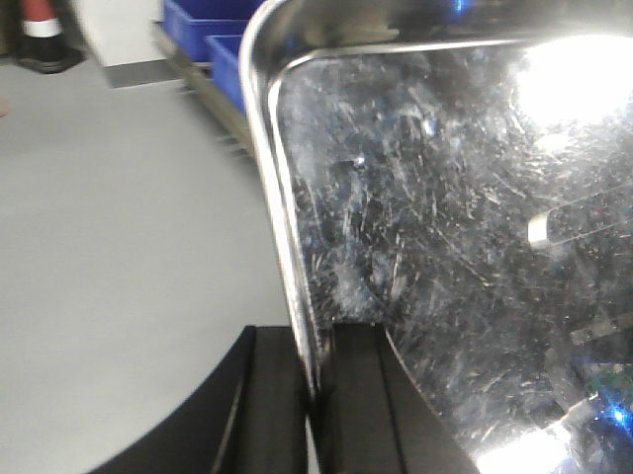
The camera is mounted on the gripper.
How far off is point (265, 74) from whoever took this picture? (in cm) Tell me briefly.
About 15.9 cm.
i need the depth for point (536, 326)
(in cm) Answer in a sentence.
The camera is 17.2 cm from point (536, 326).
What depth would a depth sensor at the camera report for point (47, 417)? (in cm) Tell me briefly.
Close to 105.4 cm.
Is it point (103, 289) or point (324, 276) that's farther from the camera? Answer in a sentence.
That's point (103, 289).
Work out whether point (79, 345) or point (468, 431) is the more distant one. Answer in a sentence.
Point (79, 345) sits farther back.
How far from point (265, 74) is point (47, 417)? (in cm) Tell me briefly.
Somewhere around 114.6 cm.
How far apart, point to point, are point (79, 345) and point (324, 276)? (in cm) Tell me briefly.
approx 115.8 cm
